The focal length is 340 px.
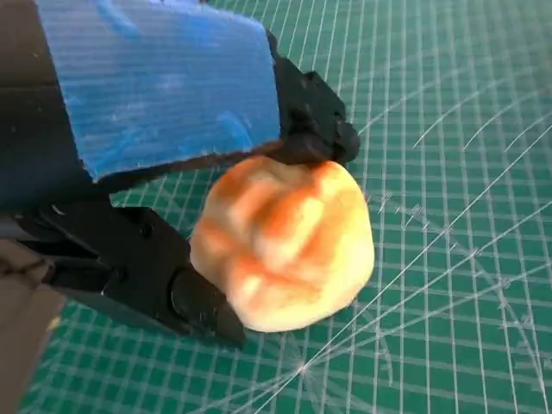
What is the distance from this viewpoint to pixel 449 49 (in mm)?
207

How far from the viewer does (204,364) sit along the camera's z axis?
0.14 metres

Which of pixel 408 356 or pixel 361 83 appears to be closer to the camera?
pixel 408 356

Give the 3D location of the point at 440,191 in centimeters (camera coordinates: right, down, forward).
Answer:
(8.0, -0.8, 16.3)

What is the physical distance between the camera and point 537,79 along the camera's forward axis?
0.18m

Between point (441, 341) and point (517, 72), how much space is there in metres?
0.16

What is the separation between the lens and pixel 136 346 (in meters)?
0.15

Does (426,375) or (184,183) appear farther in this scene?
(184,183)

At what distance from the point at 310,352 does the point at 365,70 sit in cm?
16.9

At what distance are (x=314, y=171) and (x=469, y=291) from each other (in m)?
0.08

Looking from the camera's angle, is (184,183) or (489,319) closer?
(489,319)

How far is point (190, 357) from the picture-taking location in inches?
5.80

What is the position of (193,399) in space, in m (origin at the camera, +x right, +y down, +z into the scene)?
(-0.034, 0.079, 0.138)

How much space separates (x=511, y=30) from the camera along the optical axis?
20.5cm

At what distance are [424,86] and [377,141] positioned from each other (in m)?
0.05

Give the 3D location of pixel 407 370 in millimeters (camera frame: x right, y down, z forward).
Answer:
(51, 62, 129)

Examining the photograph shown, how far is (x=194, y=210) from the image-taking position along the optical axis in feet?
0.61

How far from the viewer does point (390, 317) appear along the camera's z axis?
14.0cm

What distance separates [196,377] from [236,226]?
0.07 meters

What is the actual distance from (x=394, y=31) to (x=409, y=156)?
104 mm

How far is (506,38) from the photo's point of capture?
0.665ft
